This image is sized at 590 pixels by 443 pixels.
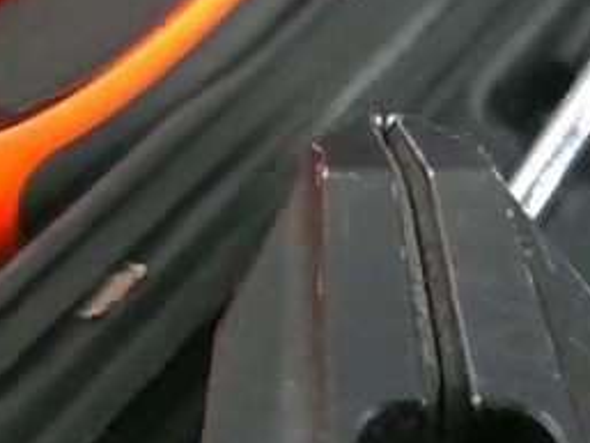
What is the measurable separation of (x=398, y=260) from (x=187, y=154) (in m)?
0.039

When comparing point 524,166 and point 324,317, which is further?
point 524,166

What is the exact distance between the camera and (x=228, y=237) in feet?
0.319

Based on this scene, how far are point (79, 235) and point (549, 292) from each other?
46 mm

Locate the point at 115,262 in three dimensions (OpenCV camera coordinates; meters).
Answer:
(-0.018, 0.004, 0.092)

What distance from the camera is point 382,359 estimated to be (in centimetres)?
5.8

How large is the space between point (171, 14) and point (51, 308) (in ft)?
0.125

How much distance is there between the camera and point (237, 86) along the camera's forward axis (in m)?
0.100

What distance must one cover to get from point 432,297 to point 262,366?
0.012 m

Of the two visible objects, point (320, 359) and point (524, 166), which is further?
point (524, 166)

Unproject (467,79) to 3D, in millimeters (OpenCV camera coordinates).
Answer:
(20, -16, 102)

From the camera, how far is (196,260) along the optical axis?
0.095m

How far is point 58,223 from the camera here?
0.090m

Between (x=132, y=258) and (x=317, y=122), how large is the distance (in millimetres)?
27

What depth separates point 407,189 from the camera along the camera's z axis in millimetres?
69

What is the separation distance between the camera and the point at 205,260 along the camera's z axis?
0.095 m

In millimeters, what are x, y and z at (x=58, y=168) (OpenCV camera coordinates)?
(-25, -6, 96)

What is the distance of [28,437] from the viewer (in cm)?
8.7

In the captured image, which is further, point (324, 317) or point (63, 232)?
point (63, 232)

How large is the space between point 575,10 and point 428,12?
1.8cm

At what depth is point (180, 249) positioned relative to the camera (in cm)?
9.4
